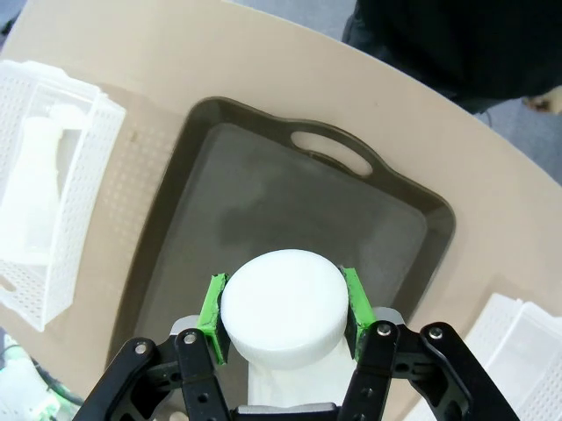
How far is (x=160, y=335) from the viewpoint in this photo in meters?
0.344

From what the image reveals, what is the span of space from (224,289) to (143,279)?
0.238 metres

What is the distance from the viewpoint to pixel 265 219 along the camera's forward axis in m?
0.321

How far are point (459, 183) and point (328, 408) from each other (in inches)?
12.09

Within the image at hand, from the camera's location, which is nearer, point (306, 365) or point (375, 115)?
point (306, 365)

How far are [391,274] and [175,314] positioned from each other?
244 mm

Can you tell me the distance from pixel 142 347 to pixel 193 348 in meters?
0.019

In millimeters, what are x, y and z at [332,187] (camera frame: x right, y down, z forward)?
(50, -31, 313)

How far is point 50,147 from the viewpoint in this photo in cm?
30.0

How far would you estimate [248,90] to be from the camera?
0.313m

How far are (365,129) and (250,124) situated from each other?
0.382ft

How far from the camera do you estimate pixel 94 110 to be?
0.837 feet

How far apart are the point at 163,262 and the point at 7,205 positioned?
0.206m

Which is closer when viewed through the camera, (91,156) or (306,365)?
(306,365)

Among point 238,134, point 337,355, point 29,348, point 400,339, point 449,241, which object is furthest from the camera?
point 29,348

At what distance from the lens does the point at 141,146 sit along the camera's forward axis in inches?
12.90

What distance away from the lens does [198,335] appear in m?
0.104

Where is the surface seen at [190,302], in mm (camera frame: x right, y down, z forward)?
(-101, 94, 336)

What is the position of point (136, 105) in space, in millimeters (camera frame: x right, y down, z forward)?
(-167, -130, 324)

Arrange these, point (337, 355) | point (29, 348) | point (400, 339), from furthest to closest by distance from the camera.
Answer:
1. point (29, 348)
2. point (337, 355)
3. point (400, 339)

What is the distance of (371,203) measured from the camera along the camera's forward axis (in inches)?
12.27

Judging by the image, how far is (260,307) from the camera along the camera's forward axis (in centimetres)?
12.2

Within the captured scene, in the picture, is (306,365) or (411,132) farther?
(411,132)
